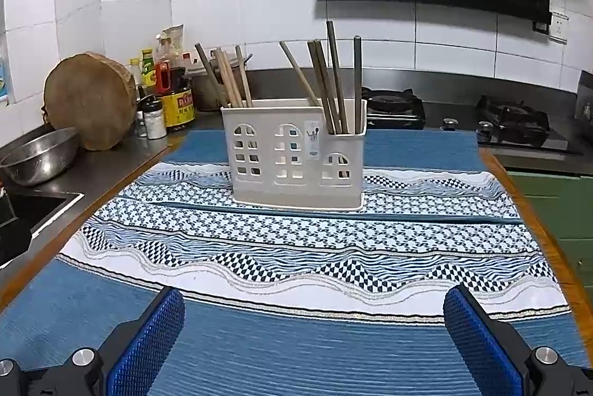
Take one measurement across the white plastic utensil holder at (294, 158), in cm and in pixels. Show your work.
Real span ≈ 18.7 cm
Edges: (228, 153), (363, 154)
Span in the image = sqrt((363 - 228)^2 + (154 - 153)^2) = 135 px
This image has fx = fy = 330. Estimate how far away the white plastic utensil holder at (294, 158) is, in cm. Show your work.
Depth = focal length * real span / span in the image = 330 * 18.7 / 135 = 45.7 cm
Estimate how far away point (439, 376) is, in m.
0.227
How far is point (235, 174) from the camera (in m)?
0.462
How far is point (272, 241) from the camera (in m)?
0.404
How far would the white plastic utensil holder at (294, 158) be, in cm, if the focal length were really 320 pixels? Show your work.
Depth = focal length * real span / span in the image = 320 * 18.7 / 135 = 44.3 cm
